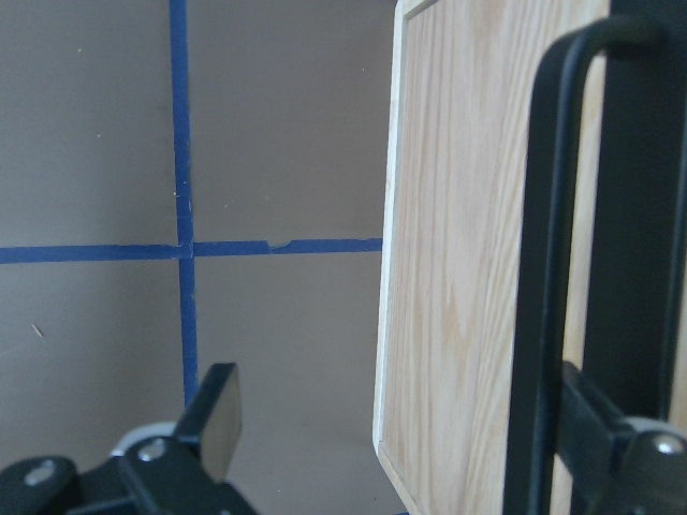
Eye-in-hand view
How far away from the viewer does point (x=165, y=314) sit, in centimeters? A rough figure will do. 34 cm.
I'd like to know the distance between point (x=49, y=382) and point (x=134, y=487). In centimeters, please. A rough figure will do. 29 cm.
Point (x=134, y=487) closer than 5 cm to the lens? No.
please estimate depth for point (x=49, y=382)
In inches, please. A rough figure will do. 13 in.
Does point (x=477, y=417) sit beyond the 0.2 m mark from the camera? Yes.
